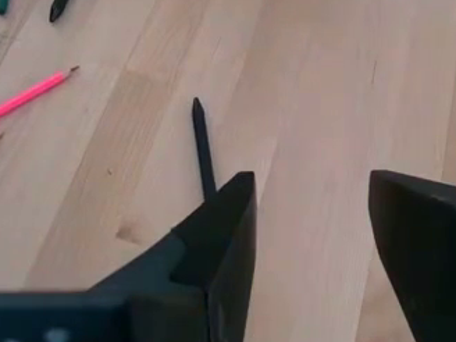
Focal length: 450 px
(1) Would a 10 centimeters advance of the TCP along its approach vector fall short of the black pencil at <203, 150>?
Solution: yes
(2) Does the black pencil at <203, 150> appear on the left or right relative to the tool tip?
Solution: left
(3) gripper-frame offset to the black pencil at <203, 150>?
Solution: left 7.0 centimeters, then down 9.3 centimeters, then forward 23.0 centimeters
